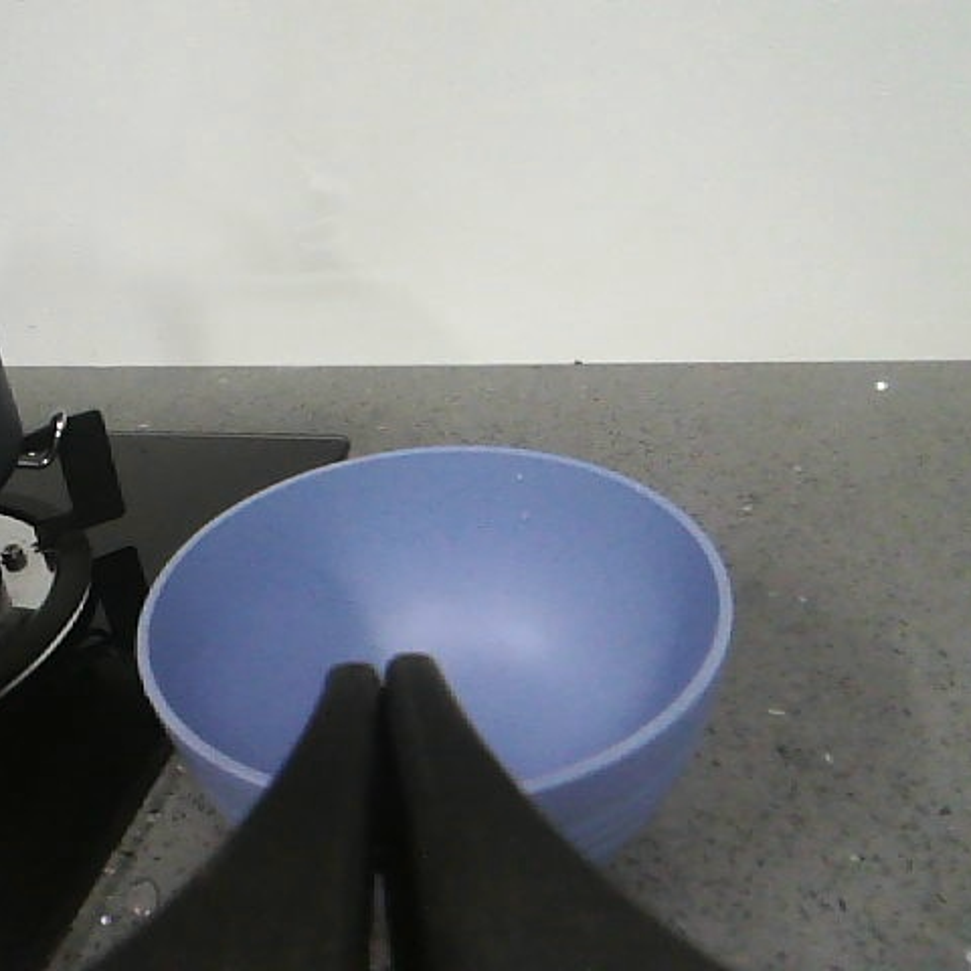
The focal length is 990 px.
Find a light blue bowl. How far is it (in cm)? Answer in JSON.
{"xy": [442, 628], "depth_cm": 31.4}
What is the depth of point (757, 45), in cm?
46.9
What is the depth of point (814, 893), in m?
0.25
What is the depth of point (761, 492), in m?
0.41
